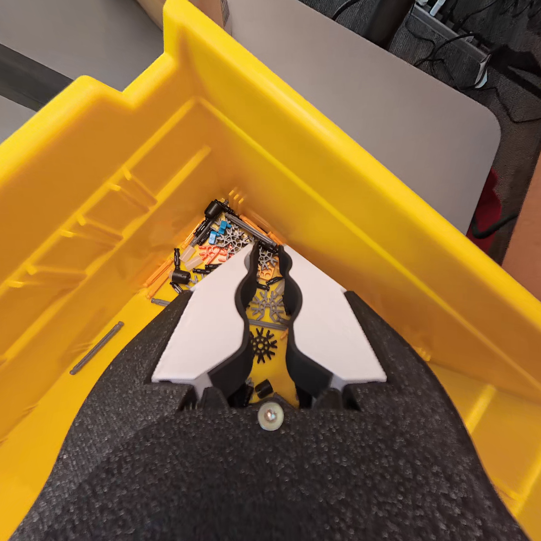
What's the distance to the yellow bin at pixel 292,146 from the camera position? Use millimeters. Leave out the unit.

78

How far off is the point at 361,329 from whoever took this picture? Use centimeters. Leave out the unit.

7.9

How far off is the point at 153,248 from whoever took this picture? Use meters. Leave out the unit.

0.132

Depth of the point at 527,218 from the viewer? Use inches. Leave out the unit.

5.7

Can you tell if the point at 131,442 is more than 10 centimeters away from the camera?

no

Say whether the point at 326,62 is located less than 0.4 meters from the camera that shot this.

yes

